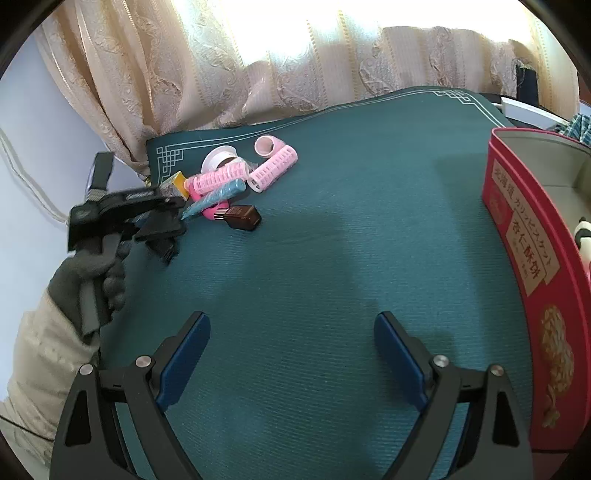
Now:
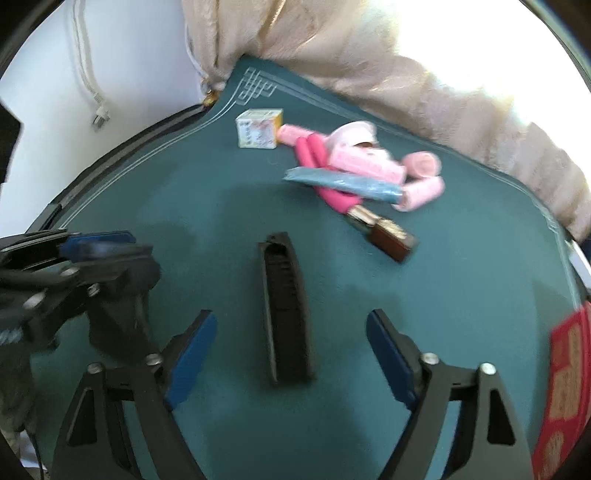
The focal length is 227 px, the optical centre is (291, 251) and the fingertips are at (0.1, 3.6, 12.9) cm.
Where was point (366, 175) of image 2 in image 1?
[221, 185]
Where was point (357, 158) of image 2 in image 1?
[208, 180]
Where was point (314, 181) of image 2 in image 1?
[194, 211]
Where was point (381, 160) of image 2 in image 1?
[226, 168]
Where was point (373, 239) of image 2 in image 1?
[231, 225]
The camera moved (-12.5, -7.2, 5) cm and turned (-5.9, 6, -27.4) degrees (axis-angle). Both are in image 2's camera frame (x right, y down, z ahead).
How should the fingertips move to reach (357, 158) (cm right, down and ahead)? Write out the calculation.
Same point in image 1: (208, 180)
Lens distortion: too large to triangulate
Depth ≈ 18.4 cm
Right of the camera ≈ 5.9 cm
Down from the camera ≈ -8.3 cm
From the fingertips = (right, down, depth) - fingertips = (5.9, -8.3, 18.4) - (0.1, 3.6, 12.9) = (5.8, -11.9, 5.5) cm
Between the fingers? no
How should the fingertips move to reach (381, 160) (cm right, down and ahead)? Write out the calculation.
Same point in image 1: (226, 168)
Lens distortion: too large to triangulate
Depth ≈ 18.4 cm
Right of the camera ≈ 8.2 cm
Down from the camera ≈ -8.4 cm
From the fingertips = (right, down, depth) - fingertips = (8.2, -8.4, 18.4) - (0.1, 3.6, 12.9) = (8.1, -12.0, 5.5) cm
Between the fingers? no
